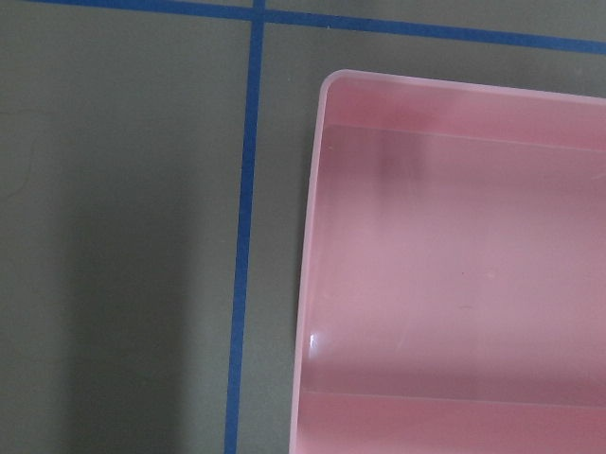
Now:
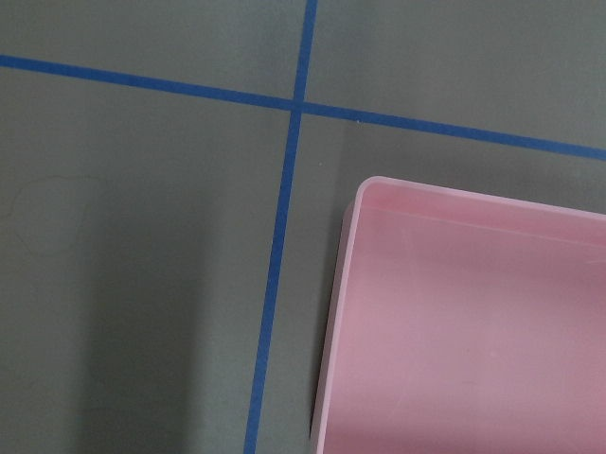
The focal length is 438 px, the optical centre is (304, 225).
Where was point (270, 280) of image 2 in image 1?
[242, 212]
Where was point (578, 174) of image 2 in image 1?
[580, 73]
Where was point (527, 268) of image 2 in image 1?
[526, 181]
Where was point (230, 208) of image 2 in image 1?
[192, 135]
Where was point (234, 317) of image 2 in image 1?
[206, 254]
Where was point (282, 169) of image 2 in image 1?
[246, 88]
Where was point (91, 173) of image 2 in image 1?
[35, 106]
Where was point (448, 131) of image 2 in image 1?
[431, 33]
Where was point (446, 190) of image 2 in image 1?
[423, 82]
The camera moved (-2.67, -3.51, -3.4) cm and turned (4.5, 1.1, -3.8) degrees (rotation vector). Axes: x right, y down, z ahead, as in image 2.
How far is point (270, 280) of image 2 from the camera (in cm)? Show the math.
Same point in image 1: (242, 212)
Lens distortion: small
Without the rotation = (242, 212) rotated by (-4.5, -1.1, 3.8) degrees = (233, 242)
Shift in y = 242 - 280 = -38 px
Pixels from centre = 242 - 225 = 17 px
Depth = (focal length * move down - pixels from centre * move ahead) / shift = (438 * (-3.51) - 17 * (-3.4)) / (-38) = (-1537.38 - (-57.8)) / (-38) = -1479.58 / (-38) = 38.9 cm
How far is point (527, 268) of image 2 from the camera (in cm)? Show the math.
Same point in image 1: (526, 181)
Lens distortion: small
Without the rotation = (526, 181) rotated by (-4.5, -1.1, 3.8) degrees = (516, 230)
Shift in y = 230 - 268 = -38 px
Pixels from centre = 230 - 225 = 5 px
Depth = (focal length * move down - pixels from centre * move ahead) / shift = (438 * (-3.51) - 5 * (-3.4)) / (-38) = (-1537.38 - (-17)) / (-38) = -1520.38 / (-38) = 40.0 cm
